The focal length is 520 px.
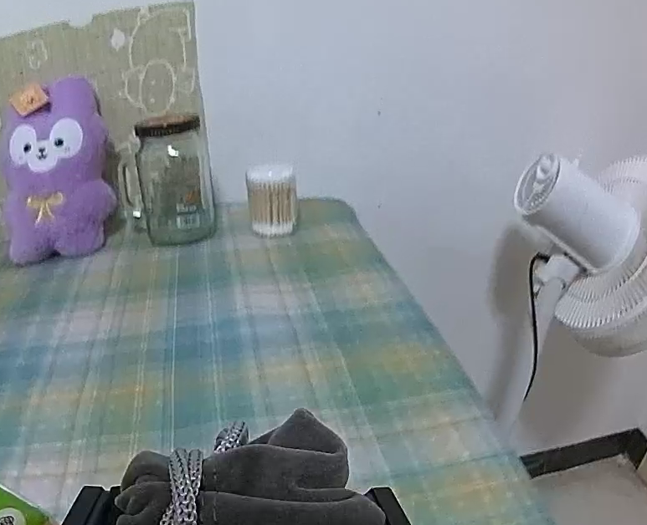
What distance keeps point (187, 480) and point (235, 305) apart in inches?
13.92

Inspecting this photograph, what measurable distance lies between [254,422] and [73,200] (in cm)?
37.1

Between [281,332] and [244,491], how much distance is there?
309 millimetres

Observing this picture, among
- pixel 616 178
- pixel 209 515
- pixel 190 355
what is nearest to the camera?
pixel 209 515

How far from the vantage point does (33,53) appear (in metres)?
0.541

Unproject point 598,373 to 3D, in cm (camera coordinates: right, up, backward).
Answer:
(62.8, -21.2, -102.5)

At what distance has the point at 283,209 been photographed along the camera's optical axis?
57.8 cm

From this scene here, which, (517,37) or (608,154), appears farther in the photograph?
(608,154)

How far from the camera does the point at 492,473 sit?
0.893 feet

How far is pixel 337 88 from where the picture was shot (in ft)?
2.154

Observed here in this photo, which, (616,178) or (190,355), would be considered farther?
(616,178)

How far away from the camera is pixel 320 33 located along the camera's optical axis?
0.621 m

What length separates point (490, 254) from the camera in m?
0.812

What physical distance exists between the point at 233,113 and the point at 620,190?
1.748ft

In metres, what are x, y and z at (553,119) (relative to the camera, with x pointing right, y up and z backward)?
(0.363, 0.236, -0.735)

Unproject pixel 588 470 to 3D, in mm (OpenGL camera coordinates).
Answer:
(721, -494, -1149)

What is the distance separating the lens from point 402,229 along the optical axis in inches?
29.95

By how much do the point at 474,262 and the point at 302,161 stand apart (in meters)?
0.324

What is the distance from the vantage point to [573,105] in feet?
2.404

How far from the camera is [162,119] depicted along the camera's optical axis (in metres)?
0.542

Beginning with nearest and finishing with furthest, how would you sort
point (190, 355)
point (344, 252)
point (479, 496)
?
point (479, 496) < point (190, 355) < point (344, 252)

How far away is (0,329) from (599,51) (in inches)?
35.68

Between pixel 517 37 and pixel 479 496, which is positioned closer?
pixel 479 496
